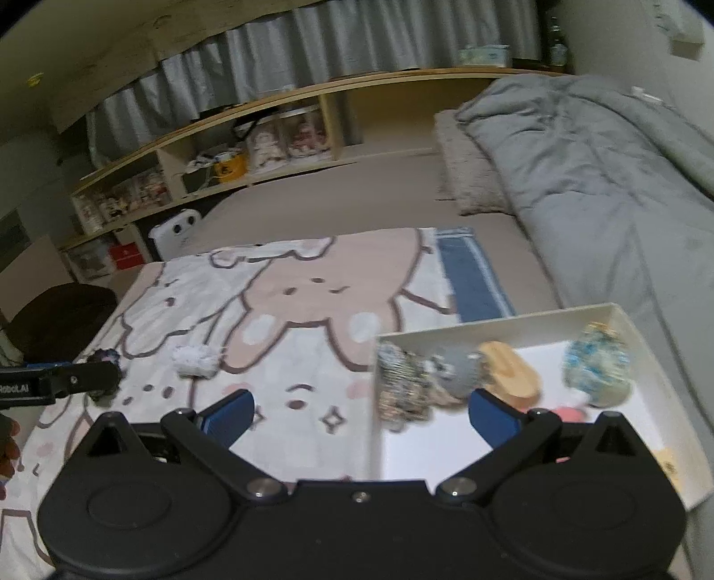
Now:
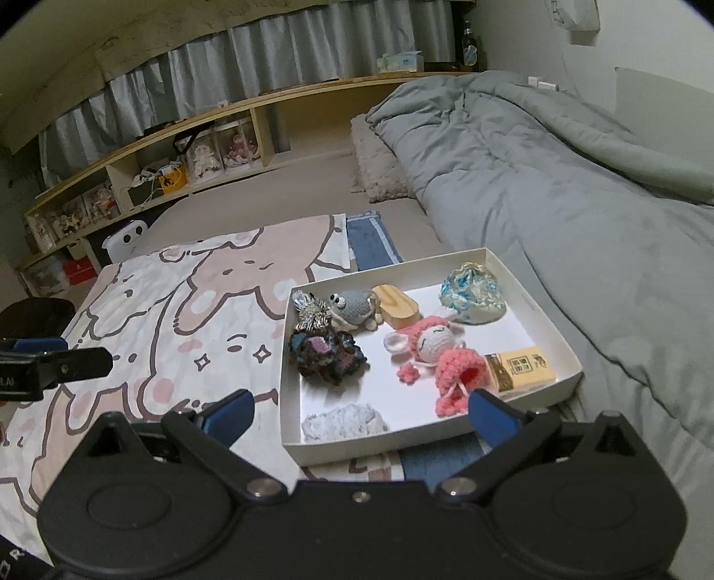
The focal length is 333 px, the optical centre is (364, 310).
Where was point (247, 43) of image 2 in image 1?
[315, 26]
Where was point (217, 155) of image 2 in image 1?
[281, 144]
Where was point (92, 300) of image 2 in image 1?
[128, 304]
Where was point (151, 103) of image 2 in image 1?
[208, 85]
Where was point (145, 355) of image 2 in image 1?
[183, 392]
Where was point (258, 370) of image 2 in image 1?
[327, 443]
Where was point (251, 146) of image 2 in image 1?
[320, 136]
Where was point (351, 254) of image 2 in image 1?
[447, 286]
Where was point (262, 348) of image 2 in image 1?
[334, 411]
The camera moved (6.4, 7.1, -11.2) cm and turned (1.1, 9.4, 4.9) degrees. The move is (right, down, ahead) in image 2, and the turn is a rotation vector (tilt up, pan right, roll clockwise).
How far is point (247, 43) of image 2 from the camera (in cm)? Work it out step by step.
Same point in image 1: (315, 26)
Lens distortion: too large to triangulate
Depth ≈ 103.8 cm
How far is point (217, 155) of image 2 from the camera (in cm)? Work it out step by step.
Same point in image 1: (281, 144)
Lens distortion: too large to triangulate
Depth ≈ 118.4 cm
